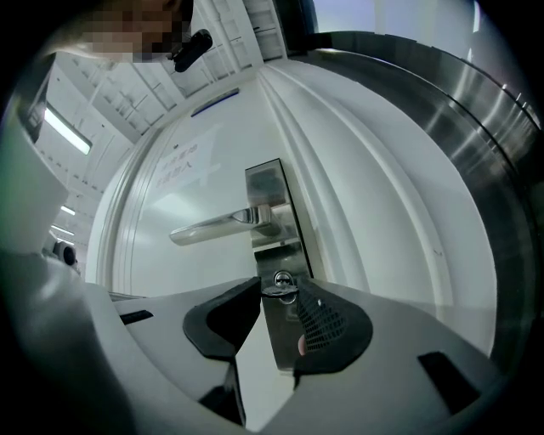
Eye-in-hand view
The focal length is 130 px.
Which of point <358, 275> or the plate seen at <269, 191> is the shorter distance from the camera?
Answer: point <358, 275>
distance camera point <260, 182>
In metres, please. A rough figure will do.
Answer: 0.20
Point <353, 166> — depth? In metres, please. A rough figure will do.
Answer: 0.13
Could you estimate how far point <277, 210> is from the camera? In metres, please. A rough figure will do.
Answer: 0.17
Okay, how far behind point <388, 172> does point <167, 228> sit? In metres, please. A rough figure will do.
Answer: 0.13
